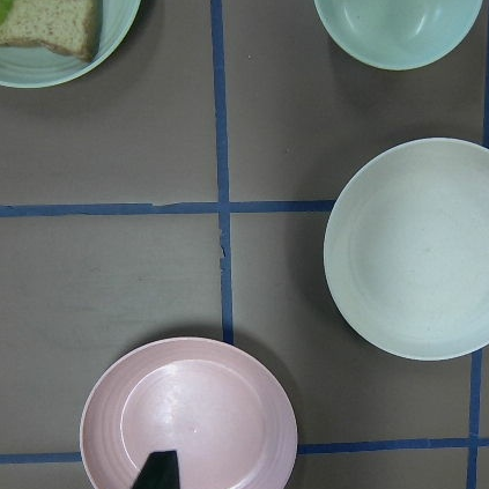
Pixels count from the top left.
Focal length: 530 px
Operator: For the pink plate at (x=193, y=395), what's the left/right correction for the gripper? Give it in centimeters.
Robot: 11.5 centimeters to the left.
Operator: fingertips to the pink plate, forward component along the approach axis only? Give it in centimeters.
Robot: 35.7 centimeters.
